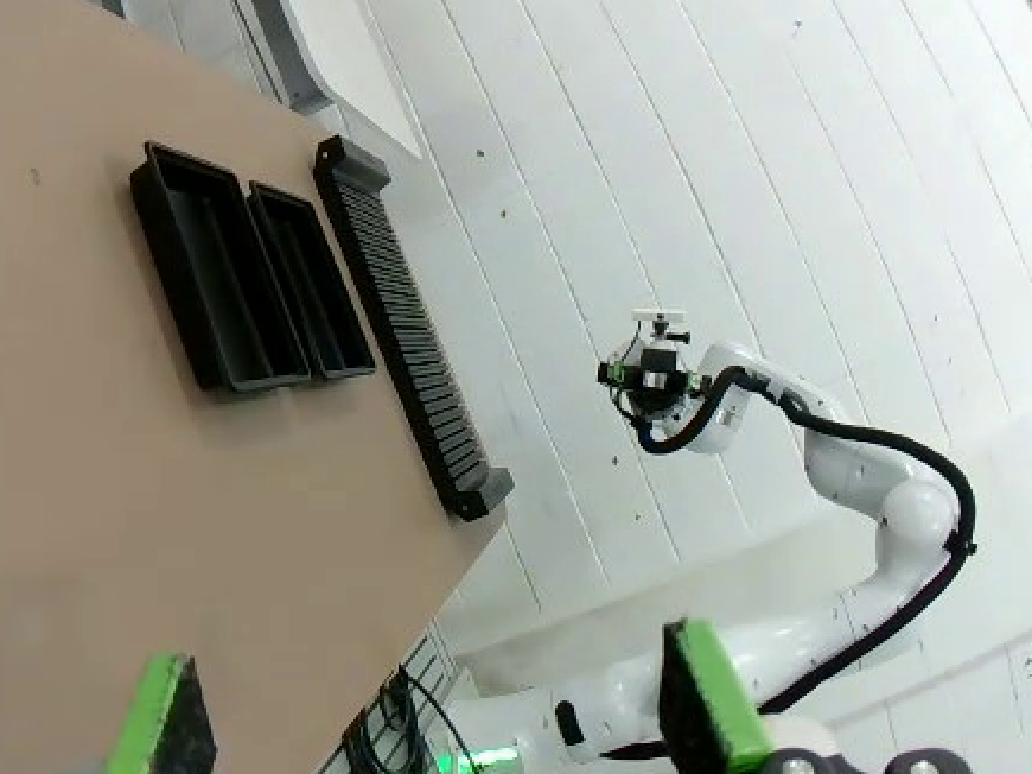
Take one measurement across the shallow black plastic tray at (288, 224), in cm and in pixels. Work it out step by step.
Physical size ≈ 19.0 cm
Edges: (274, 187), (348, 375)
Apparent size = √((348 − 274)² + (375 − 187)²) = 202 px
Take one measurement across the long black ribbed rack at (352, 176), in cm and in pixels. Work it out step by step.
Physical size ≈ 47.7 cm
Edges: (332, 138), (485, 514)
Apparent size = √((485 − 332)² + (514 − 138)²) = 406 px
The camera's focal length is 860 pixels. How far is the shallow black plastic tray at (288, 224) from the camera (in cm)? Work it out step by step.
Depth = focal length × physical size ÷ apparent size = 860 × 19.0 ÷ 202 = 80.9 cm
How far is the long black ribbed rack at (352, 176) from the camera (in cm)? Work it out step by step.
Depth = focal length × physical size ÷ apparent size = 860 × 47.7 ÷ 406 = 101.0 cm
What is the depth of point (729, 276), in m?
2.050
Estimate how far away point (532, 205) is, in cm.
215.6
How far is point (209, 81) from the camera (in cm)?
77.4
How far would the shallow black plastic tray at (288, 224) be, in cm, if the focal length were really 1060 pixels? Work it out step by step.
Depth = focal length × physical size ÷ apparent size = 1060 × 19.0 ÷ 202 = 99.7 cm
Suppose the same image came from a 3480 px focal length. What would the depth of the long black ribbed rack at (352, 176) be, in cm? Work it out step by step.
Depth = focal length × physical size ÷ apparent size = 3480 × 47.7 ÷ 406 = 408.9 cm
